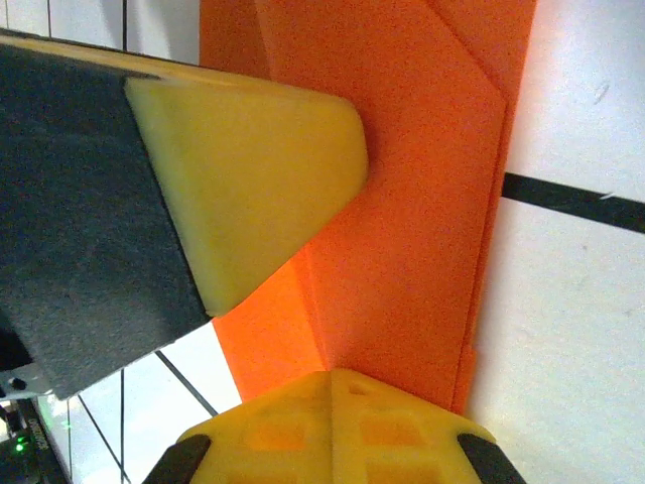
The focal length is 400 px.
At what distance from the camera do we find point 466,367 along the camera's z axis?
72 millimetres

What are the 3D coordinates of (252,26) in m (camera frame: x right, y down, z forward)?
(-0.017, -0.054, 0.098)

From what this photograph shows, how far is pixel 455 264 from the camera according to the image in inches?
2.74

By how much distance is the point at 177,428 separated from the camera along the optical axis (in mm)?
163

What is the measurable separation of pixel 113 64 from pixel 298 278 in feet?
0.196

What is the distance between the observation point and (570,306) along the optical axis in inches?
2.37

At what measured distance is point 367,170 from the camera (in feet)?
0.246

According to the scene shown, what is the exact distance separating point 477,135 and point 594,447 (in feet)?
0.169

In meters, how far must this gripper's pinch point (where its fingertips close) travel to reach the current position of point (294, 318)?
0.020

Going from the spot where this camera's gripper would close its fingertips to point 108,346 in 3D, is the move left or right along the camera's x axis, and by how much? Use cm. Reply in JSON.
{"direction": "left", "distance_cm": 3.6}

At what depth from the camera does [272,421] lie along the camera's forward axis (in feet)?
0.232

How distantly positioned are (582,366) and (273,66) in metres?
0.086

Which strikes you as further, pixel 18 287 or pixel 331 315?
pixel 331 315

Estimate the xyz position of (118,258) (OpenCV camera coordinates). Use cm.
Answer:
(-2.9, 0.2, 5.6)

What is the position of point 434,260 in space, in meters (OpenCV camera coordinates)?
(0.020, 0.003, 0.072)

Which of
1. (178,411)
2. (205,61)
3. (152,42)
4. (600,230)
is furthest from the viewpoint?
(178,411)

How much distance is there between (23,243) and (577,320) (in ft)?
0.267

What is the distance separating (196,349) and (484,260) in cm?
11.1

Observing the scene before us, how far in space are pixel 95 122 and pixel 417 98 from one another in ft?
0.163

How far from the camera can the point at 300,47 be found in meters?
0.086

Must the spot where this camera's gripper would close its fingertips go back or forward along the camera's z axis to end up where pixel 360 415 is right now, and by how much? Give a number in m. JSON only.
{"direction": "back", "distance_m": 0.023}

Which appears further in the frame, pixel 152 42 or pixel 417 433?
pixel 152 42

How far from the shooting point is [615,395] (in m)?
0.058

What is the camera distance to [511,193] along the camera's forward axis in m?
0.064

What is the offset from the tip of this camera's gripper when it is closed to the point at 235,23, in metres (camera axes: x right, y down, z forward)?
(-0.025, -0.092, 0.010)

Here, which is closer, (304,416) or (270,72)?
(304,416)

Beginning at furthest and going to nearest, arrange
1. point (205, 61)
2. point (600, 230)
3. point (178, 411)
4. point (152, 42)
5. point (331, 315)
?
point (178, 411) → point (152, 42) → point (205, 61) → point (331, 315) → point (600, 230)
